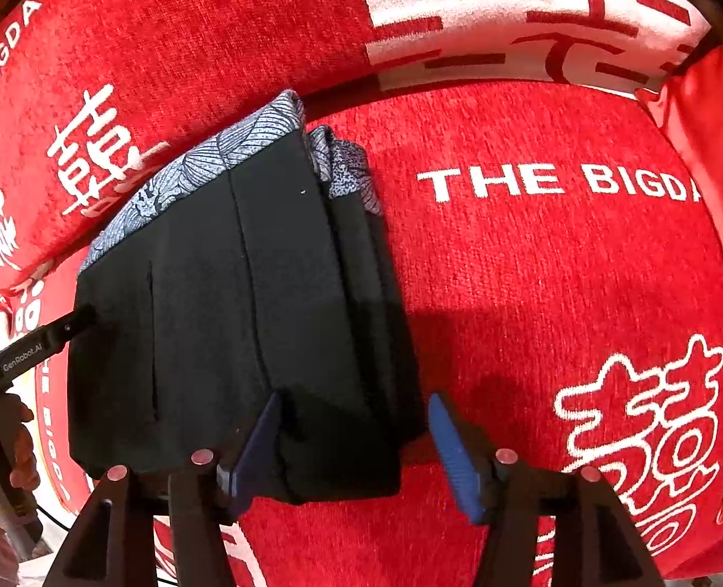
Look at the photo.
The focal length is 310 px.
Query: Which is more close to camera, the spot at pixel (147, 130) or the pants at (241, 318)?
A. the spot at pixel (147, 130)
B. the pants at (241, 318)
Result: B. the pants at (241, 318)
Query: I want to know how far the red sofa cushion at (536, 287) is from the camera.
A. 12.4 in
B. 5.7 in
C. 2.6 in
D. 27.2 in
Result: B. 5.7 in
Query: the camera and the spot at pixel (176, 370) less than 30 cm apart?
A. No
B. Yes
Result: B. Yes
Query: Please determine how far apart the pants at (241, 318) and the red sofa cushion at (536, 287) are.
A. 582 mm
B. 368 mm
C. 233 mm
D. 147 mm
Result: D. 147 mm
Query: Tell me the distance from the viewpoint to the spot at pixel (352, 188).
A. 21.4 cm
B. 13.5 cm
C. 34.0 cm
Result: B. 13.5 cm
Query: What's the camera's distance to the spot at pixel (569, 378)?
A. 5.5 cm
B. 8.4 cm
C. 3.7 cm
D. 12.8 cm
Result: D. 12.8 cm
